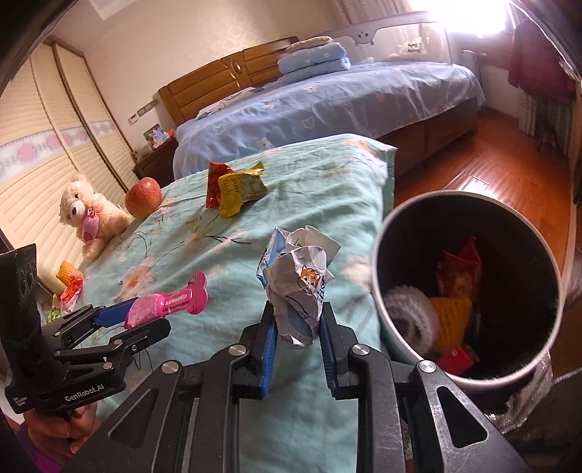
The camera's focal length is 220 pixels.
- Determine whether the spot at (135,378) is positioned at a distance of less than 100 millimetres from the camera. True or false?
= False.
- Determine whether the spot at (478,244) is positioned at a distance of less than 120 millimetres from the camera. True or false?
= False.
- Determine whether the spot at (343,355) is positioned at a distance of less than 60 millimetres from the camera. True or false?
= False.
